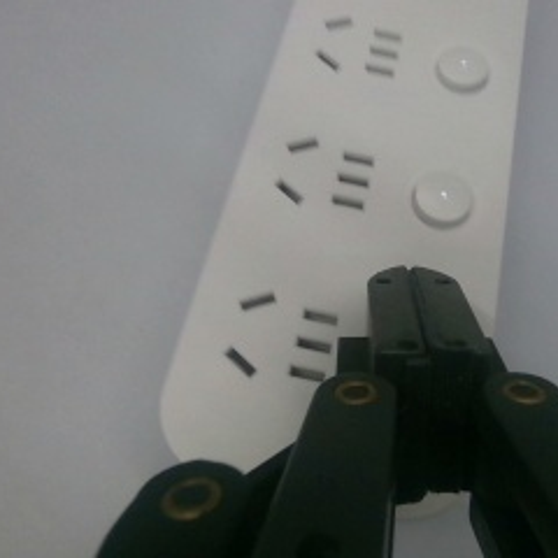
Q1. Between the power strip at [368, 191] and the image centre, which has the smaller pixel x-coordinate, the object or the centre?
A1. the centre

Q2. Say the power strip at [368, 191] is blown leftward. Does it drift toward the edge or the middle of the image?
A2. the middle

Q3. Suppose the image is cut in two down the middle and only the left piece is saved. Is the round button at [445, 194] in the saved piece?
A3. no

